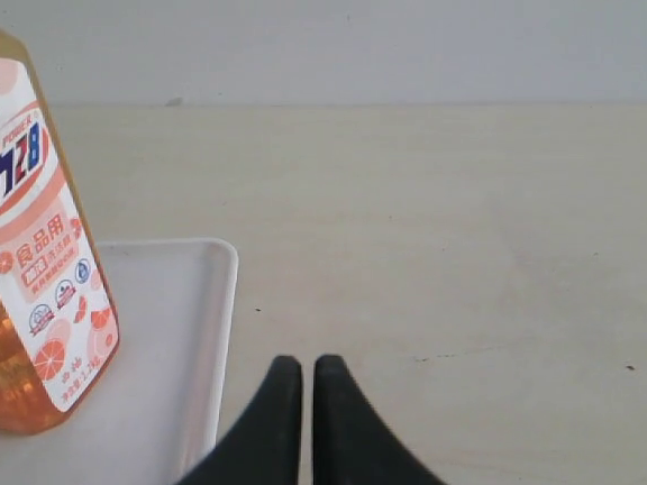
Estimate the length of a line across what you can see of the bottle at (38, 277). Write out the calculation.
Actual size ≈ 18.4 cm
Edge pixels: (38, 83), (38, 431)
Size in the image = 431 - 83 = 348 px
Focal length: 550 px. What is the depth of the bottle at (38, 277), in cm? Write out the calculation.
Depth = focal length * actual size / size in the image = 550 * 18.4 / 348 = 29.1 cm
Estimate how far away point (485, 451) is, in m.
0.299
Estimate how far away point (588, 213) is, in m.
0.475
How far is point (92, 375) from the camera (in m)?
0.320
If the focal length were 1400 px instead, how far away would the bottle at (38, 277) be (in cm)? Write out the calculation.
Depth = focal length * actual size / size in the image = 1400 * 18.4 / 348 = 74.0 cm
